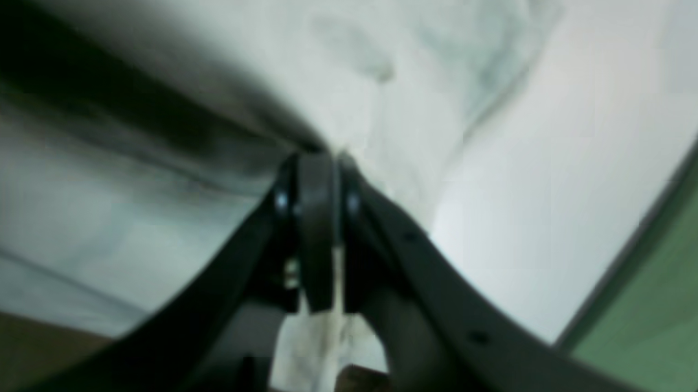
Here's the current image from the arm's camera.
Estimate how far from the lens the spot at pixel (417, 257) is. Maybe 2.9 inches.
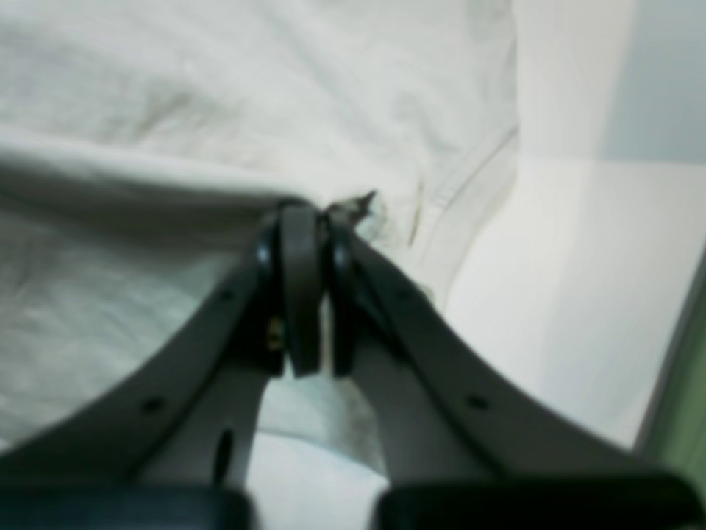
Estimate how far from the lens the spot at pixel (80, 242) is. Maybe 5.8 inches.
